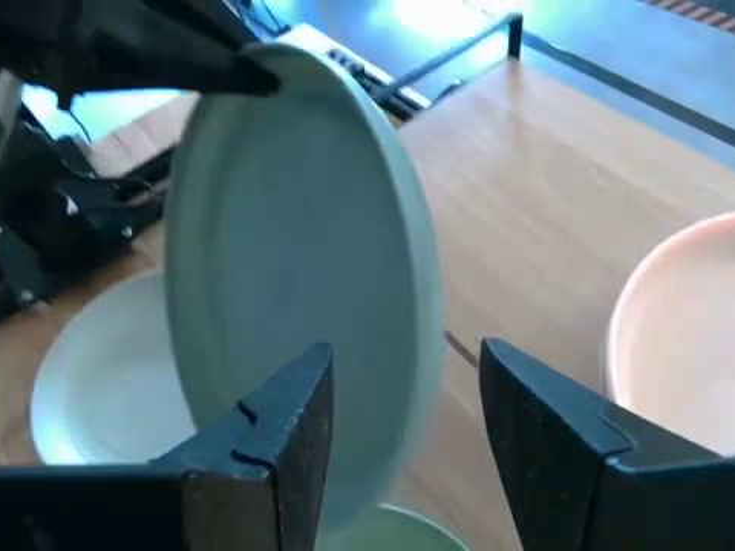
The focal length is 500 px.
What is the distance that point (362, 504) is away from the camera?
0.485 feet

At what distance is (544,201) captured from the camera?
0.30 m

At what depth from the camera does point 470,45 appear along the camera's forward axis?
0.34 m

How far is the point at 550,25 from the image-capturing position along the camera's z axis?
2.10m

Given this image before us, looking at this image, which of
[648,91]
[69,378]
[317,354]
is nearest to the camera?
[317,354]

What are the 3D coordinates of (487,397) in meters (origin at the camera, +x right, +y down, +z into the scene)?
(0.024, 0.024, 0.098)

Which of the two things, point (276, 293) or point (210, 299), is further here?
point (210, 299)

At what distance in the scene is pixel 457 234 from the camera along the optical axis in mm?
291

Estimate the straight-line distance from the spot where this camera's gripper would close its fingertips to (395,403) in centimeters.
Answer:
4.2

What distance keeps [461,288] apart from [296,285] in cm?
10.9

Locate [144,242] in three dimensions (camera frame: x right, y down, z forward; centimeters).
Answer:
(-23.0, -3.4, 50.7)

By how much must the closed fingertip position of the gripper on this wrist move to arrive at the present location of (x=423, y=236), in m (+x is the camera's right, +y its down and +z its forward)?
(0.006, -0.029, 0.029)

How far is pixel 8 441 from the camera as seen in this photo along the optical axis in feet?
1.32

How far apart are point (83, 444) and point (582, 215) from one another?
1.309 feet

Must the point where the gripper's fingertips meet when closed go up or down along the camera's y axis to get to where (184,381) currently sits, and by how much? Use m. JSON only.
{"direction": "down", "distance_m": 0.035}

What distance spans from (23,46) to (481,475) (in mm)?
348

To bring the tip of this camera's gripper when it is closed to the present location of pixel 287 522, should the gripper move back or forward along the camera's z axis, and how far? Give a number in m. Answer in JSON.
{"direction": "back", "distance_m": 0.046}

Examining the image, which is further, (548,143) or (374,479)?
(548,143)

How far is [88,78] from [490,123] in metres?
0.25

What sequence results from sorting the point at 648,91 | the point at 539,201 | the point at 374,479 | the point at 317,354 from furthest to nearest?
the point at 648,91, the point at 539,201, the point at 374,479, the point at 317,354

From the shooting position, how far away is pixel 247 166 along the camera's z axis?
0.22 meters

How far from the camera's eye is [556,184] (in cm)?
30.3

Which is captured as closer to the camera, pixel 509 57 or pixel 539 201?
pixel 539 201

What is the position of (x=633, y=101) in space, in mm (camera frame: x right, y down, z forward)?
(953, -624, 1784)

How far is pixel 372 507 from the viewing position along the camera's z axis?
0.15m

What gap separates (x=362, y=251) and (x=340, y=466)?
2.79 inches

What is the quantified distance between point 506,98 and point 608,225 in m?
0.12
